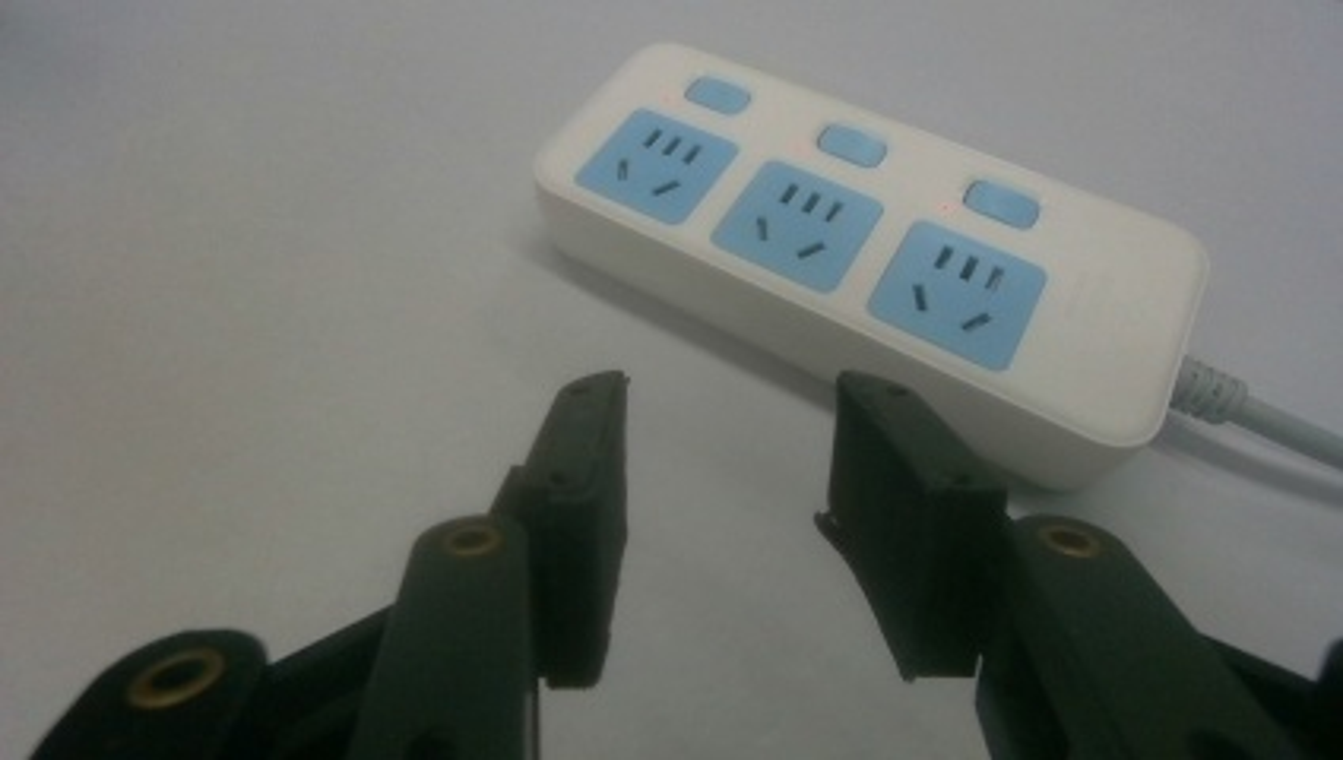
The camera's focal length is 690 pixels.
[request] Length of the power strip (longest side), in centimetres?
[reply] 16.4
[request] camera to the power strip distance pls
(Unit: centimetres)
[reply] 17.2
